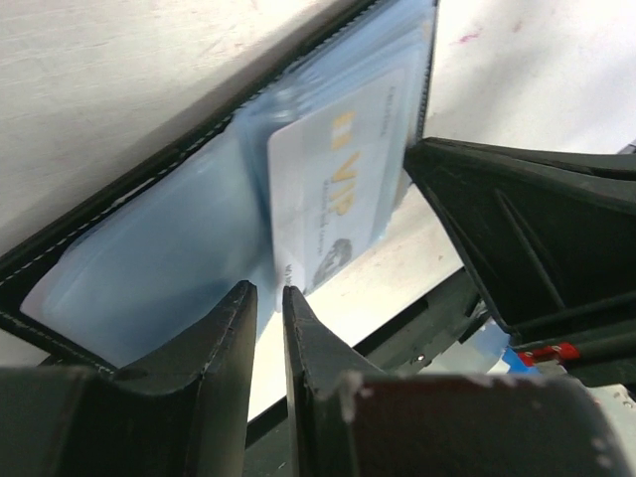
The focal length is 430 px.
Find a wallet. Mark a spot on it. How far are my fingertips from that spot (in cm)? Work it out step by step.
Where the fingertips would meet: at (268, 293), depth ≈ 14.9 cm
Wallet: at (257, 204), depth ≈ 13.2 cm
Ahead = object depth - fingertip depth = 13.2 - 14.9 = -1.7 cm
Right of the fingertips ≈ -0.3 cm
Down from the fingertips ≈ -2.9 cm
Distance = sqrt(ahead^2 + right^2 + down^2) = sqrt((-1.7)^2 + (-0.3)^2 + (-2.9)^2) = 3.4 cm
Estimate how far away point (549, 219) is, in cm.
15.1
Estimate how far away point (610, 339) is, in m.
0.142
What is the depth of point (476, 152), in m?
0.160
